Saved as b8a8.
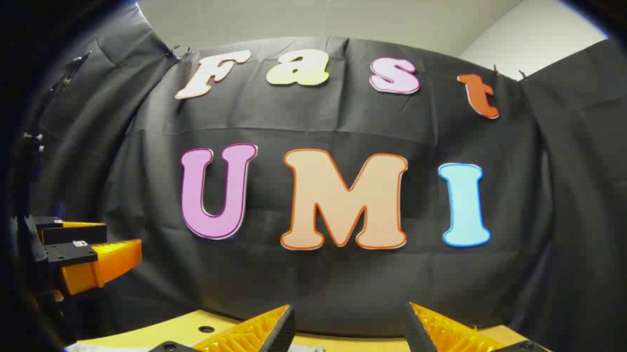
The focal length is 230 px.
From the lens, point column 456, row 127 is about 683 millimeters away.
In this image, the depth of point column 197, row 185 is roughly 698 millimeters.
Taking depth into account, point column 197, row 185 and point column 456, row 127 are 921 millimeters apart.
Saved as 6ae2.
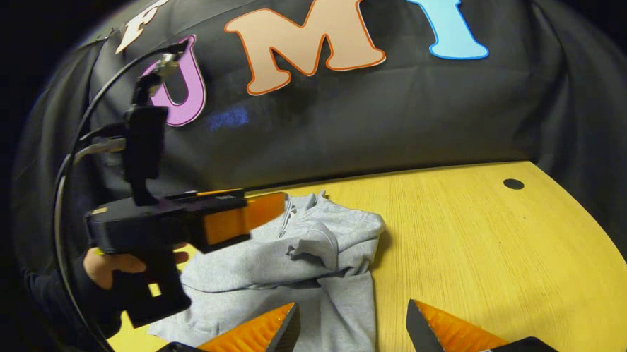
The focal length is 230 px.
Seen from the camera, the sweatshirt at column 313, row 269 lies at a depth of 295 millimeters.
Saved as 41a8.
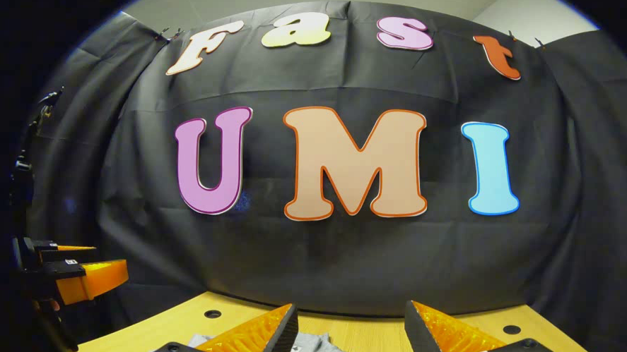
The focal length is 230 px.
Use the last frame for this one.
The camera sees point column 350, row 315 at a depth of 514 millimeters.
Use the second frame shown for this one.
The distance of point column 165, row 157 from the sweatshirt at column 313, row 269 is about 762 millimeters.
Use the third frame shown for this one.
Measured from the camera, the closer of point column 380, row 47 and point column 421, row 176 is point column 421, row 176.
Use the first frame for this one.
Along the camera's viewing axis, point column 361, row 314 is 532 millimeters out.
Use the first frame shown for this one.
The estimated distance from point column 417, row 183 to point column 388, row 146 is 160 millimeters.
